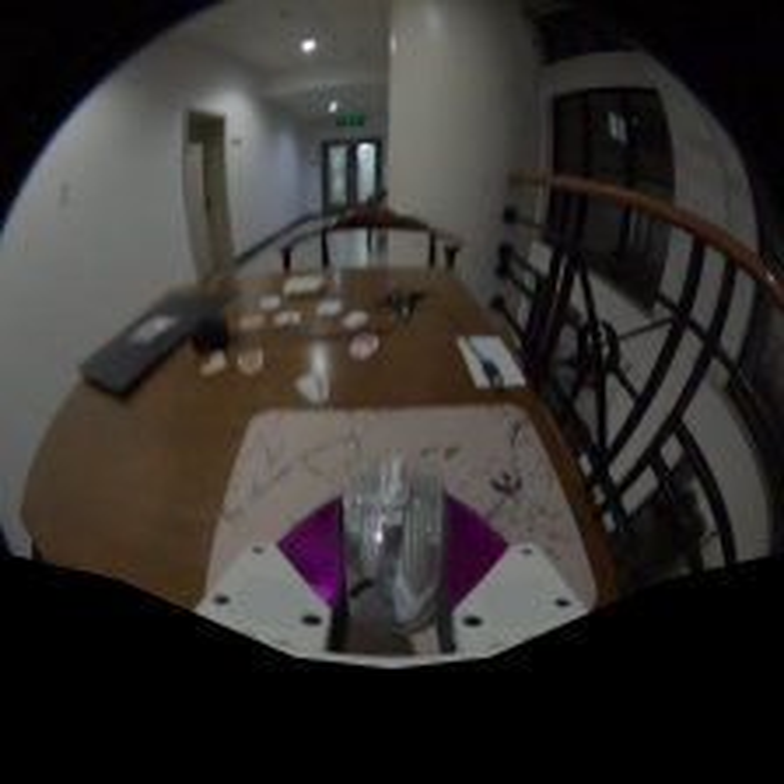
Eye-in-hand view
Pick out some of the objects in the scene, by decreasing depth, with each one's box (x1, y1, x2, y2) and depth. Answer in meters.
1. wooden chair: [280, 200, 462, 273]; 1.156 m
2. small white card: [343, 312, 368, 329]; 0.433 m
3. white paper sheet: [458, 336, 525, 388]; 0.376 m
4. black round object: [192, 318, 231, 354]; 0.359 m
5. black cable: [427, 308, 504, 388]; 0.325 m
6. small white card: [294, 374, 329, 402]; 0.315 m
7. marble-patterned placemat: [206, 406, 595, 606]; 0.241 m

